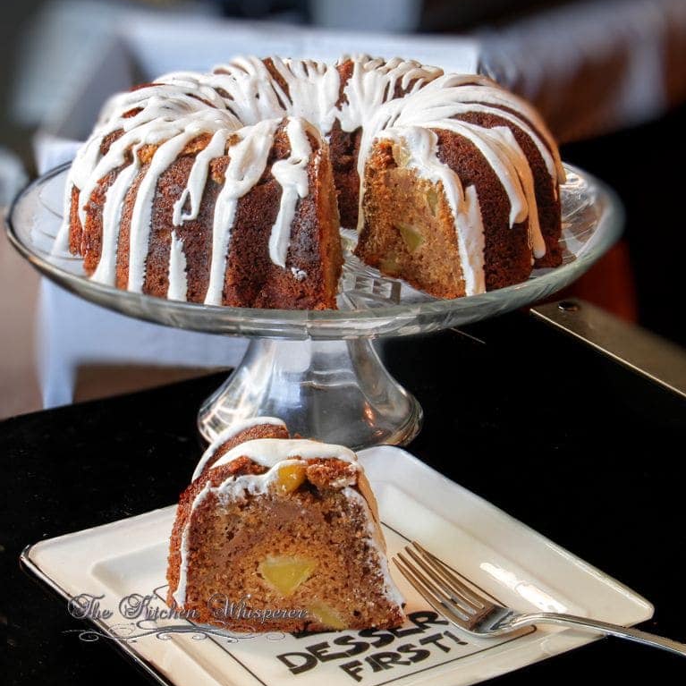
Query: Find which of the glass cake stand and the silver fork lies farther from the camera.
Result: glass cake stand
Query: In this picture, how far from the camera is the bundt cake at pixel column 308, row 173? Answer in inches. No need to be exact.
Result: 35
Query: Give me the range from the camera to the white square plate. Answer in inches. No need to be exact.
Result: 31
